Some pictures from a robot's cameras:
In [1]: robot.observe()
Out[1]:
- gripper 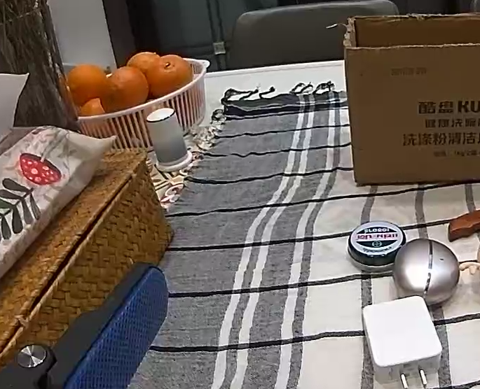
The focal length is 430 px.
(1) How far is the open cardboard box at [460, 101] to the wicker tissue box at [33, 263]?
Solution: Around 38.5 cm.
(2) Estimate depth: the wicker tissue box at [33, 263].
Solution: About 28.6 cm.
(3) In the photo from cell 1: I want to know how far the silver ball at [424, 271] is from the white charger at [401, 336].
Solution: The distance is about 5.8 cm.
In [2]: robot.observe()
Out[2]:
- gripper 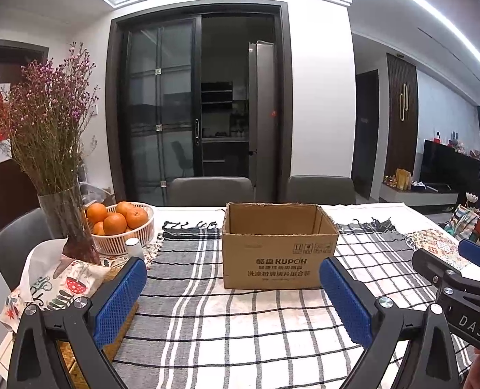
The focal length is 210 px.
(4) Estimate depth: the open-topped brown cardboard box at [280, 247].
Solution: Maybe 38.4 cm.
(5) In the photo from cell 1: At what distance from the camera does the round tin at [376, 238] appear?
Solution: About 34.5 cm from the camera.
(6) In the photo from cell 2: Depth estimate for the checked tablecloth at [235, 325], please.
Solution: Approximately 34.2 cm.
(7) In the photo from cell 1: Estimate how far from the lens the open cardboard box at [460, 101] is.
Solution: The depth is 35.2 cm.
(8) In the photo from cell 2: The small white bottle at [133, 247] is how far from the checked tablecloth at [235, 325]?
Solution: roughly 31.3 cm
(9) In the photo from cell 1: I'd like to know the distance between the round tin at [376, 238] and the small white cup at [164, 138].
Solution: About 30.9 cm, straight-line.
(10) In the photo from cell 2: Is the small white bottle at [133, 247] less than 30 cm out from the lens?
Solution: No.
